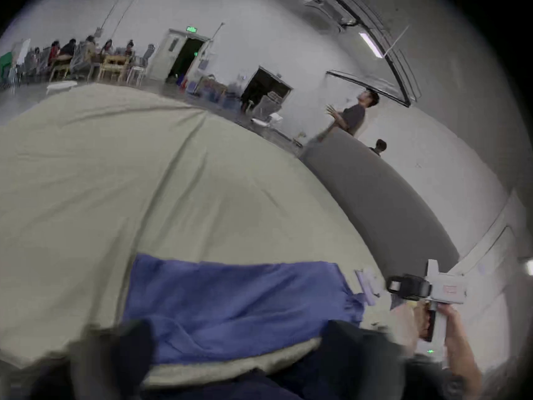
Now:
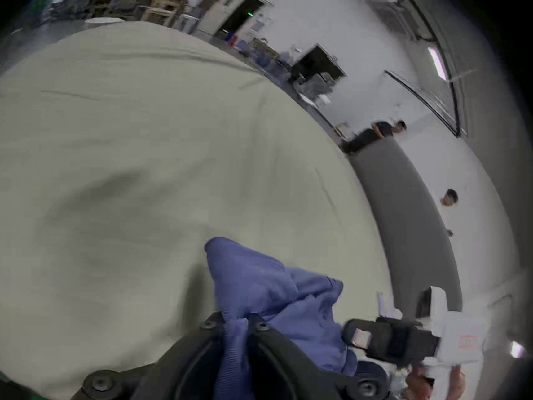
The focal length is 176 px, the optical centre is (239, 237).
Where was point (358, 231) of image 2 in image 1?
[317, 219]
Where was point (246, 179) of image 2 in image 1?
[168, 191]
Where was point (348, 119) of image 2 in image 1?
[302, 128]
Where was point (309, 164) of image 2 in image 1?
[244, 172]
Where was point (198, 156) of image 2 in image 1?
[127, 183]
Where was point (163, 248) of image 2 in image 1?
[99, 240]
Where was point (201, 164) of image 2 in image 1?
[129, 188]
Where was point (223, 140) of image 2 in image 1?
[150, 169]
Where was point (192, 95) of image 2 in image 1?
[126, 142]
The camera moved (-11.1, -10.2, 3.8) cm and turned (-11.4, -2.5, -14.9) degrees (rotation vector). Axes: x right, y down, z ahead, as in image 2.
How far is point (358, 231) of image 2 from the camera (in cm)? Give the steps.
Match in image 1: (317, 219)
Lens distortion: too large to triangulate
Estimated depth: about 66.0 cm
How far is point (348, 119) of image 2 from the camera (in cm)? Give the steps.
Match in image 1: (302, 128)
Lens distortion: too large to triangulate
Estimated depth: about 551.0 cm
